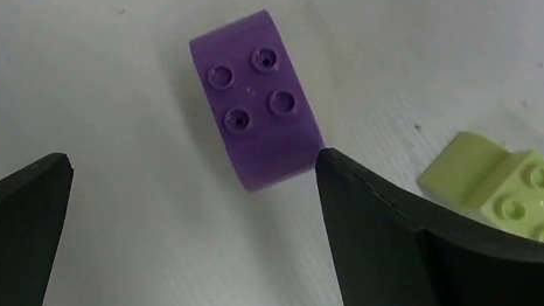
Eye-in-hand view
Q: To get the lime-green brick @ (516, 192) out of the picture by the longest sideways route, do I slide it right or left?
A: Left.
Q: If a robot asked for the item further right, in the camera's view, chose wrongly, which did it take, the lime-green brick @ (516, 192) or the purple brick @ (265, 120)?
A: The purple brick.
